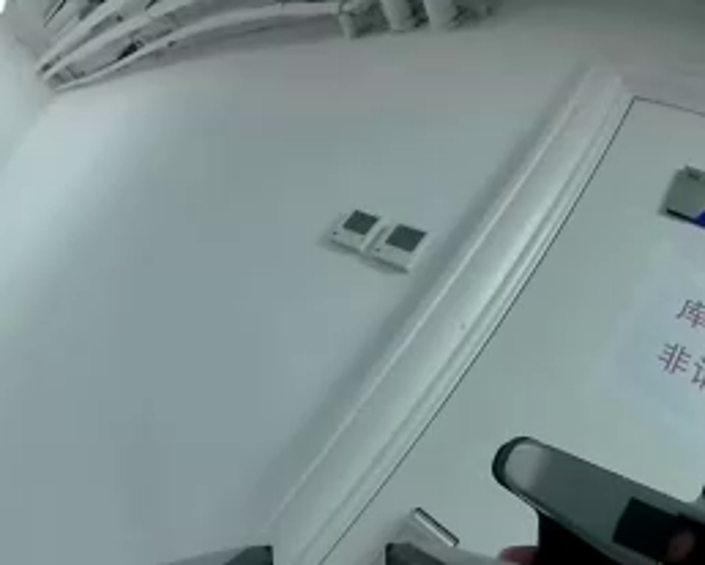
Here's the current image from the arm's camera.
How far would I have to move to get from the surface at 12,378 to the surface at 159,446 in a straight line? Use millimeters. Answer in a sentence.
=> The surface at 159,446 lies at a distance from the surface at 12,378 of about 941mm.
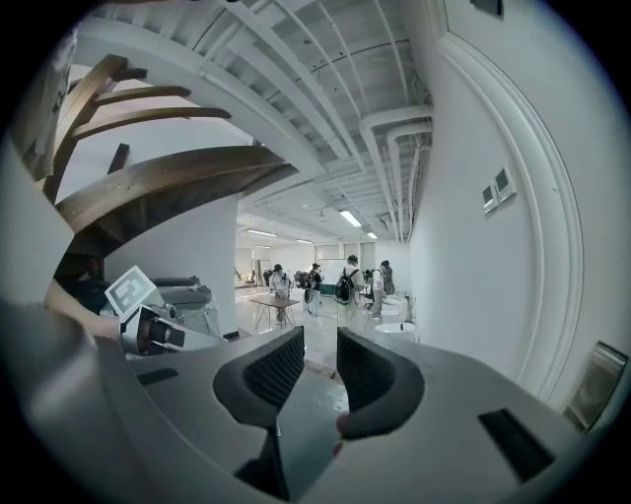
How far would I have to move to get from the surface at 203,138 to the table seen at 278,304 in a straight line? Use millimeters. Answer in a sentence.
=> The table seen at 278,304 lies at a distance from the surface at 203,138 of about 3225mm.
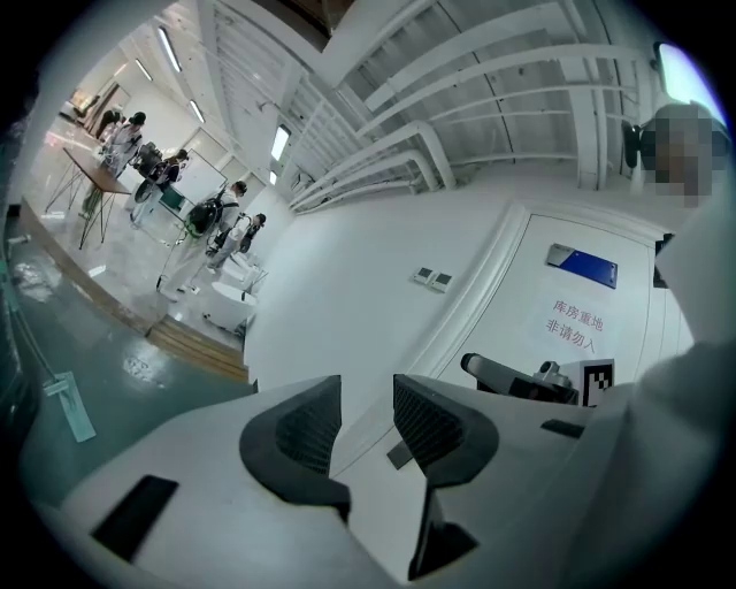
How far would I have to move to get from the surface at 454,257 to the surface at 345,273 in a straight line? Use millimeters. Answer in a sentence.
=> The surface at 345,273 lies at a distance from the surface at 454,257 of about 811mm.
